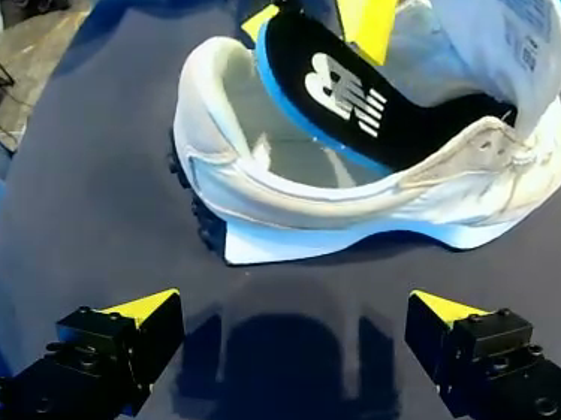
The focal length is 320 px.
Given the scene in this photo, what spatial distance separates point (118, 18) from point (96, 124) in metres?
0.17

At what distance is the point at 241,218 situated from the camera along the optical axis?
134 millimetres

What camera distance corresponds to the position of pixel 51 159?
227mm

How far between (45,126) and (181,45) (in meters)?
0.16

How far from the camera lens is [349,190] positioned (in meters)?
0.12

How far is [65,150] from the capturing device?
22.9 cm

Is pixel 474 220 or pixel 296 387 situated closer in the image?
pixel 474 220

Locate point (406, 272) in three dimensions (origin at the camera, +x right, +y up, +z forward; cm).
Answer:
(8.0, -4.1, 18.8)

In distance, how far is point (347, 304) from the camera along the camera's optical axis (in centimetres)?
18.3

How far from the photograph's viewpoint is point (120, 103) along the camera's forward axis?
0.24 m

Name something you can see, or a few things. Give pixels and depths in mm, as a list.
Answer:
- shoe (395, 198): 115 mm

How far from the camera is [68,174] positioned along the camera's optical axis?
0.22 metres

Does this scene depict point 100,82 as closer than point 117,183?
No

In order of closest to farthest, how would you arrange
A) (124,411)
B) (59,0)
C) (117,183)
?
(124,411) < (117,183) < (59,0)

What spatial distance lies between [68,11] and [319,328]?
2551 mm

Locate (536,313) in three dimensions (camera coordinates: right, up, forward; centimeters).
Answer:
(18.9, -8.3, 16.9)

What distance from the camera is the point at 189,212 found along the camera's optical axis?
0.677 feet

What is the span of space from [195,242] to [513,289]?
8.93 inches
